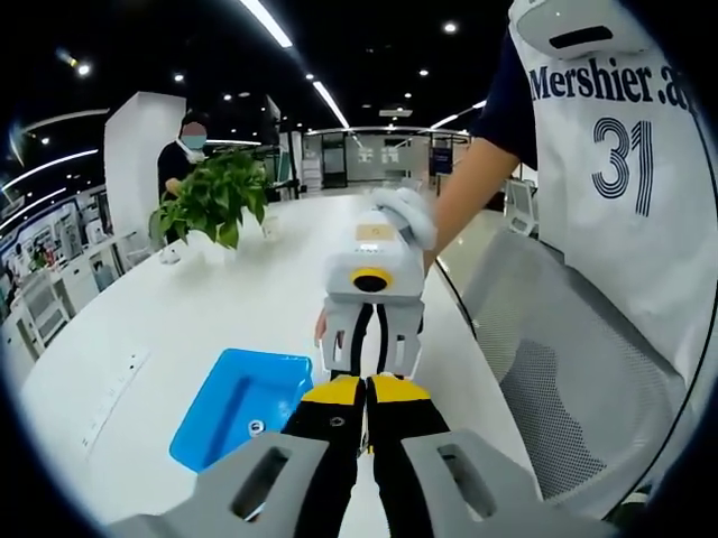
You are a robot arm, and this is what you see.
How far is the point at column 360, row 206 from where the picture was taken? ~130 centimetres.
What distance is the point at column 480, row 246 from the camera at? ~268 centimetres.
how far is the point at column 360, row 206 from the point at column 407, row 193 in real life ~115 centimetres.
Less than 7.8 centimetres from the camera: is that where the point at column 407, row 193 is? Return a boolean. False
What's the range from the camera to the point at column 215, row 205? ~51 centimetres.
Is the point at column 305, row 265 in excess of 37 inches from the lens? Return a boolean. False
